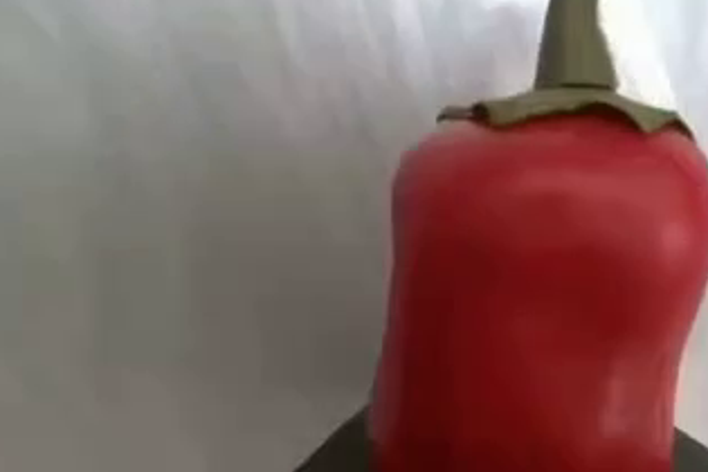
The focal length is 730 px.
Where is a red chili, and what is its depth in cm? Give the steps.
Pixel: (542, 349)
Endpoints: (389, 291), (691, 324)
Apparent size = sqrt((691 - 389)^2 + (324 - 291)^2) = 304 px
True size: about 2.9 cm
Depth = focal length * true size / apparent size = 730 * 2.9 / 304 = 7.0 cm
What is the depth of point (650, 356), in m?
0.068
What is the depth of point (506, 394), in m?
0.067
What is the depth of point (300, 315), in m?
0.131
